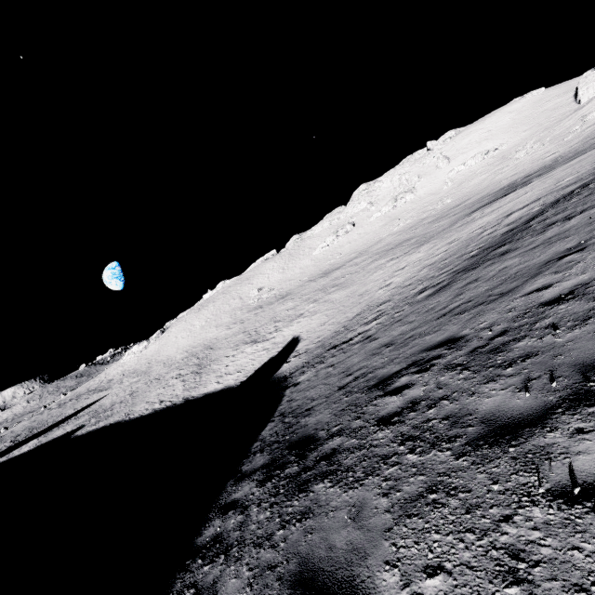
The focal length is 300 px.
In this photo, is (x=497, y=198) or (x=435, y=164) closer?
(x=497, y=198)

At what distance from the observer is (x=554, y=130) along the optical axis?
4762 centimetres

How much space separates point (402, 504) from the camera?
3.32 metres

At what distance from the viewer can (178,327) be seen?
78875 millimetres

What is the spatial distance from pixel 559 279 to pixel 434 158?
3117 inches

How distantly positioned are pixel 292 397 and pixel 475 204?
1510 inches

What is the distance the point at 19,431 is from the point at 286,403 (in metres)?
72.8

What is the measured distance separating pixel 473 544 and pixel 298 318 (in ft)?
123

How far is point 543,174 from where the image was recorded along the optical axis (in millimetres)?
29031

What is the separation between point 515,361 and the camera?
471 cm

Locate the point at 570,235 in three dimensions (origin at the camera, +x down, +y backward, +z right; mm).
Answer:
(-1906, -9172, 8412)

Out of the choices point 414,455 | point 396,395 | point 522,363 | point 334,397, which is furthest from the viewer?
point 334,397

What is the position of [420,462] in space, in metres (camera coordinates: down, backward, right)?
(2.11, -3.81, 1.58)

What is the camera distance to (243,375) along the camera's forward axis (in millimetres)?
31906

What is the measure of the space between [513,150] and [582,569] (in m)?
68.4

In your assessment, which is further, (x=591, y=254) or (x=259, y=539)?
(x=591, y=254)

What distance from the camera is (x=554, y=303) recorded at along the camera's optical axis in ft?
19.1

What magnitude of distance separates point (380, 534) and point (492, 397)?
2.42 m

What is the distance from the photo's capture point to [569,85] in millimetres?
60375

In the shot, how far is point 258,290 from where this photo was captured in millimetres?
72188

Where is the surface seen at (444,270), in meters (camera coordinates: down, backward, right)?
(-1.64, -17.84, 8.84)

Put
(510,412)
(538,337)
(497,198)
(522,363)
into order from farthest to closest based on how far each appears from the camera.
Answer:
(497,198)
(538,337)
(522,363)
(510,412)

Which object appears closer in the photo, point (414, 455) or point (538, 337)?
point (414, 455)
